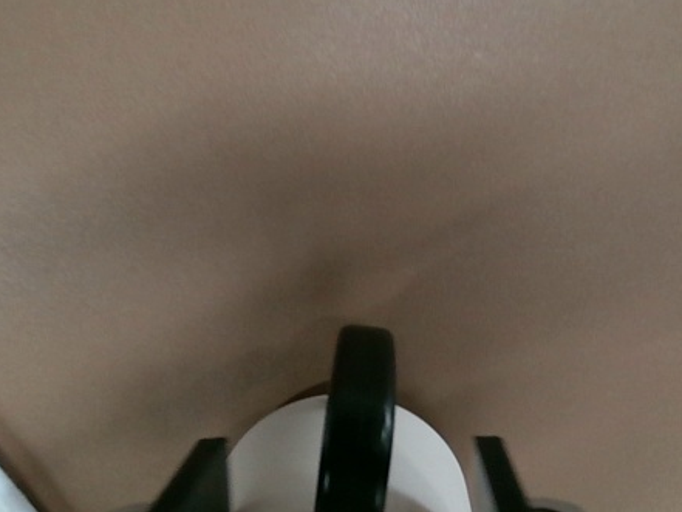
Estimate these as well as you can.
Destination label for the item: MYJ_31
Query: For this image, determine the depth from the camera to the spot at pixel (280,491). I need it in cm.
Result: 14.4cm.
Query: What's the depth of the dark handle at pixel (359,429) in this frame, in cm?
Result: The dark handle at pixel (359,429) sits about 12.7cm away.
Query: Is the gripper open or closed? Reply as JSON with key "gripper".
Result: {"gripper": "open"}
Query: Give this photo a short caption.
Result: Round white object with black bar
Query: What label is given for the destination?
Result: MYJ_31
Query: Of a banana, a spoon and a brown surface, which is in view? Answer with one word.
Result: Surface
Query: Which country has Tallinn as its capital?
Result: Estonia
